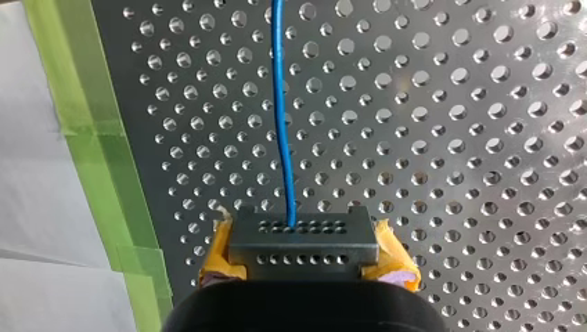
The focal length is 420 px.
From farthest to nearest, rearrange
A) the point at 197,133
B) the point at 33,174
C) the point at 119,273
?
the point at 119,273
the point at 33,174
the point at 197,133

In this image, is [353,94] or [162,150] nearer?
[353,94]

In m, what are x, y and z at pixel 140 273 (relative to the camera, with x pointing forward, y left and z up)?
(0.343, 0.127, -0.078)

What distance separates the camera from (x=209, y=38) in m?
0.248

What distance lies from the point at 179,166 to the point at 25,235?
173 mm

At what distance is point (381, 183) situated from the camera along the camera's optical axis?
0.262 metres

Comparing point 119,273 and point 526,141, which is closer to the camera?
point 526,141

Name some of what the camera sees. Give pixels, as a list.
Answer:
- blue cable [281, 116]

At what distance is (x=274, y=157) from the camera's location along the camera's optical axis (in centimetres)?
27.0

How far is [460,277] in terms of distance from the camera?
27.6 centimetres

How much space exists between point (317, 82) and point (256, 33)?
45 mm

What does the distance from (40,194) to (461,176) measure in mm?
312

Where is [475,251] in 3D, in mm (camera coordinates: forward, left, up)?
(266, -115, -47)

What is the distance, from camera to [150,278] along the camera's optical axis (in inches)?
13.52

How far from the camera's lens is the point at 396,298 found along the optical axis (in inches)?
3.17

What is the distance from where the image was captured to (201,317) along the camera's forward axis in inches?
3.03

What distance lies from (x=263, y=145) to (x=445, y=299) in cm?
16.1

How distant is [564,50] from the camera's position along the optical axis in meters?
0.210
